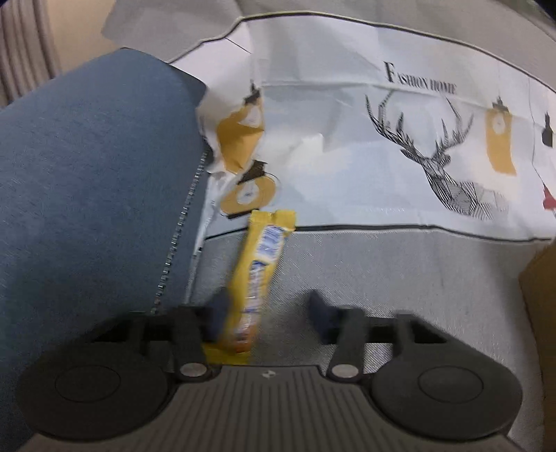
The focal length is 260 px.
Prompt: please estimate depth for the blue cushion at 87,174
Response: 3.7 in

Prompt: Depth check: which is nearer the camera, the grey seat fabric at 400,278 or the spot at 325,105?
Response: The grey seat fabric at 400,278

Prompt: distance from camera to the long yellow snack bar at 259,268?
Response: 6.4 in

